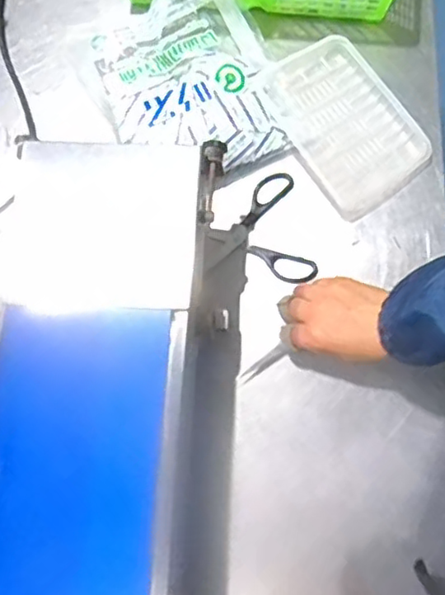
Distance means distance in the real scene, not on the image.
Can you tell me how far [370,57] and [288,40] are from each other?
101mm

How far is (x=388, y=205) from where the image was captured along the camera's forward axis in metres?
0.664

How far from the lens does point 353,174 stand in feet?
2.185

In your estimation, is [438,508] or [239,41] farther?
[239,41]

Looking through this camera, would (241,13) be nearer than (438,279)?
No

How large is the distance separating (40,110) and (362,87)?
37.2 cm

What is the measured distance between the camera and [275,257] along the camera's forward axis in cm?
66.2

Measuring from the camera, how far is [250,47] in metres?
0.700

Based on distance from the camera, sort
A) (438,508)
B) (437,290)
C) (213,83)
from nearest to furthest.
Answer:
(437,290) → (438,508) → (213,83)

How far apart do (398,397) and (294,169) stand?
0.876 ft

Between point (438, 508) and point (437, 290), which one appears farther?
point (438, 508)

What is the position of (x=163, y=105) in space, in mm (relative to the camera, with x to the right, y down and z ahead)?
(-63, -208, 665)

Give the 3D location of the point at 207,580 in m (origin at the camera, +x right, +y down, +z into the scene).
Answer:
(-0.011, 0.246, 0.585)

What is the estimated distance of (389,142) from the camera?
67.0cm

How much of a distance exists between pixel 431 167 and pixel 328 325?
0.239 meters

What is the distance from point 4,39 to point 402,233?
1.732 feet

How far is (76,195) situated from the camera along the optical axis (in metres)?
0.694

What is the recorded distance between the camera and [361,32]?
0.707 m

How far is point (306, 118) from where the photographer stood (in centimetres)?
67.9

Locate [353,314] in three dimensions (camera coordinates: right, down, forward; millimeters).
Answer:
(118, 15, 551)

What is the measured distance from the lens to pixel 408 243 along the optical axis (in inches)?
25.65

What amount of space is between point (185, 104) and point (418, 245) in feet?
0.962

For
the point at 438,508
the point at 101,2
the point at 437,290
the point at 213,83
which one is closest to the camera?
the point at 437,290
